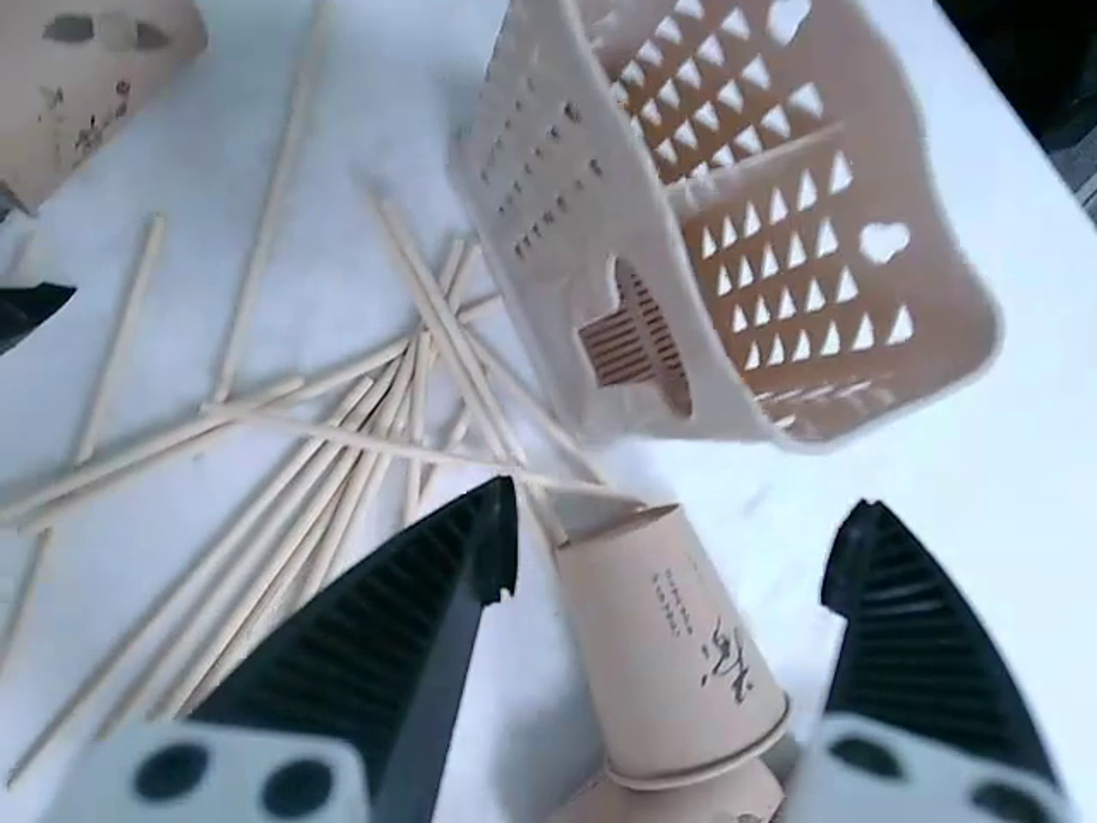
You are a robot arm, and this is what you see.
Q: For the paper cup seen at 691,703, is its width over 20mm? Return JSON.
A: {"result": true}
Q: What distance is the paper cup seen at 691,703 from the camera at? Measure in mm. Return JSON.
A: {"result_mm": 255}
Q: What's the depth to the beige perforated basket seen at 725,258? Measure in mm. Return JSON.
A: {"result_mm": 286}
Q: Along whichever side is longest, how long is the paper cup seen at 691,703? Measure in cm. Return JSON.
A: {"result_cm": 8.8}
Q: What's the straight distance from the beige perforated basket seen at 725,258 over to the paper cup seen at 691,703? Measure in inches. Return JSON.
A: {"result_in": 6.2}
